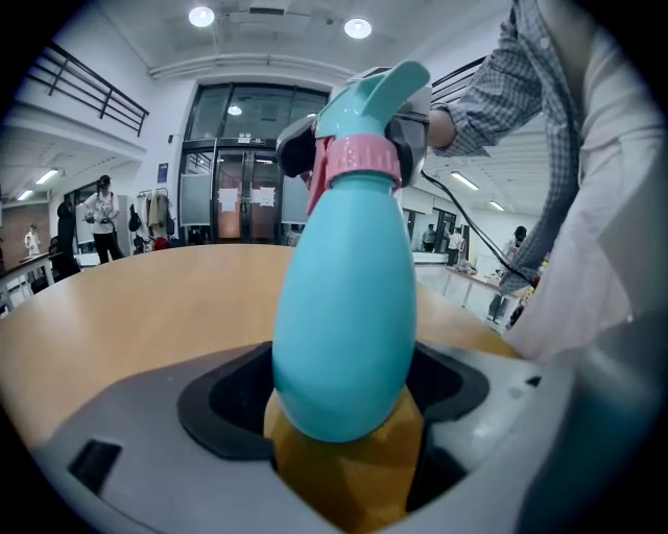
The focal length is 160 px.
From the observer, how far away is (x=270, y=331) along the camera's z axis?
0.15 meters

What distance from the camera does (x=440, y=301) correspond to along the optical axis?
0.27 meters

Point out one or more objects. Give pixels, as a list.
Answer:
- pink collar (361, 156)

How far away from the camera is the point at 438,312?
0.23 metres

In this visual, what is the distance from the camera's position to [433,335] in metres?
0.17

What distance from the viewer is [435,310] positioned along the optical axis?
23.6 cm
